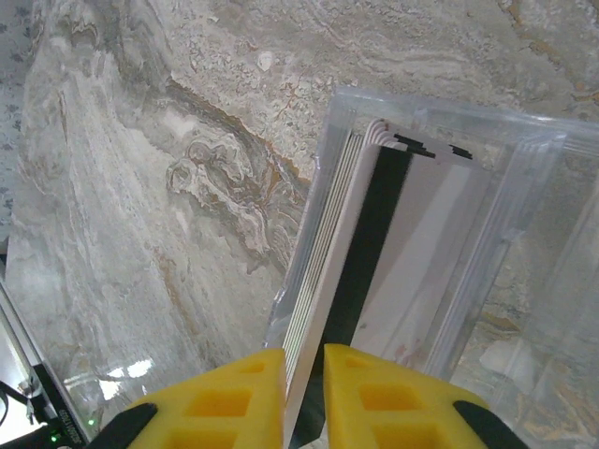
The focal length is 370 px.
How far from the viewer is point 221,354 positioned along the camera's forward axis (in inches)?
8.95

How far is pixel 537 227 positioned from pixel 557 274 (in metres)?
0.02

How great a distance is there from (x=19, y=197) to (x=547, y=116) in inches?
20.87

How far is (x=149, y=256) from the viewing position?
27.2 cm

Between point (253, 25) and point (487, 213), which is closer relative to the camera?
point (487, 213)

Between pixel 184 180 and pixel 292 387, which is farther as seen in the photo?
pixel 184 180

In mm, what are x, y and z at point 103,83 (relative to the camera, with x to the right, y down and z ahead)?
(-164, -118, 301)

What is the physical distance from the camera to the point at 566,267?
120 mm

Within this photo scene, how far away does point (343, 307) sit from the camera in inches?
3.51

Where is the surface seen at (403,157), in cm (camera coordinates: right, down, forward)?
(2.2, -1.4, 7.9)

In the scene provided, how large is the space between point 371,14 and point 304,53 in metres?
0.04

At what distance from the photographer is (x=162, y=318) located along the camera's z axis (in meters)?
0.27

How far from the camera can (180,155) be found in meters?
0.24

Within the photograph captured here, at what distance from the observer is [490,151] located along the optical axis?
0.13 metres

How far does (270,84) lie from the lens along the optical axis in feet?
0.63

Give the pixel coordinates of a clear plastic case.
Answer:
(510, 224)

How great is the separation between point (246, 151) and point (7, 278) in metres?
0.47

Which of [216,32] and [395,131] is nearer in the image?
[395,131]
